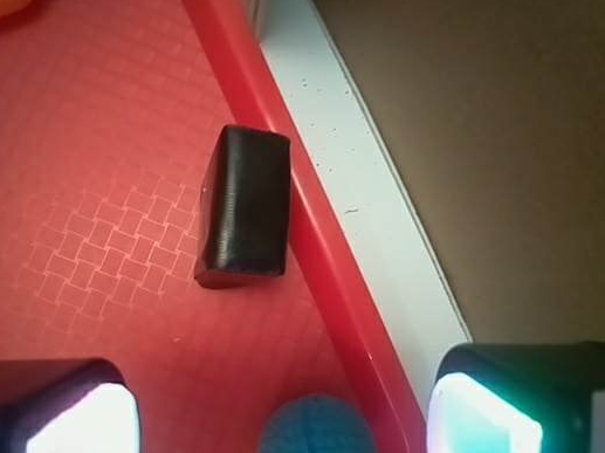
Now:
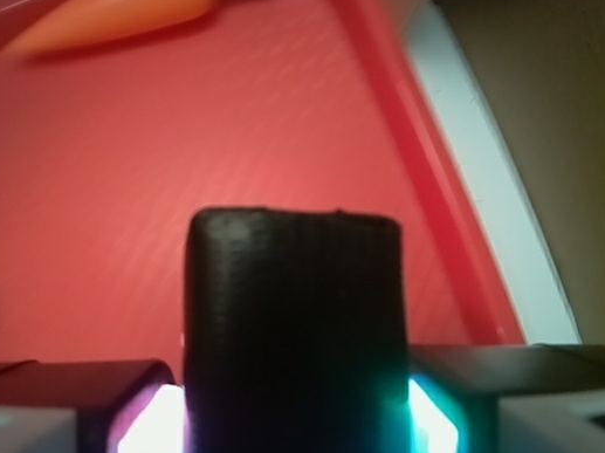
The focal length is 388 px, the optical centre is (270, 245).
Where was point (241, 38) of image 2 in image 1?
[69, 32]
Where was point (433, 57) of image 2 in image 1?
[300, 47]
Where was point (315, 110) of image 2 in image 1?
[155, 112]
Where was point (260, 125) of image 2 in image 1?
[89, 132]
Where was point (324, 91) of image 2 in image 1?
[167, 90]
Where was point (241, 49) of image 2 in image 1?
[68, 45]
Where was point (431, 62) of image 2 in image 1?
[297, 52]
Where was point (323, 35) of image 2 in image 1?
[166, 25]
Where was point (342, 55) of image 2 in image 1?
[188, 47]
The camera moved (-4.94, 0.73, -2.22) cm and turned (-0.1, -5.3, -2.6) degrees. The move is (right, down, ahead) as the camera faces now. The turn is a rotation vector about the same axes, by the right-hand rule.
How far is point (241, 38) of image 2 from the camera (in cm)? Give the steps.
Match in image 1: (69, 32)
Lens distortion: too large to triangulate
Depth by eye ≈ 17.7 cm
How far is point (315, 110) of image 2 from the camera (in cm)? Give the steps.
Match in image 1: (155, 112)
Lens distortion: small
Without the rotation = (155, 112) rotated by (0.1, 5.3, 2.6) degrees = (199, 110)
Parallax in x = 199 - 315 = -116 px
Pixels from centre = 199 - 270 = -71 px
Depth = (focal length × move right - pixels from centre × move ahead) / parallax = (388 × (-4.94) - (-71) × (-2.22)) / (-116) = (-1916.72 - 157.62) / (-116) = -2074.34 / (-116) = 17.9 cm
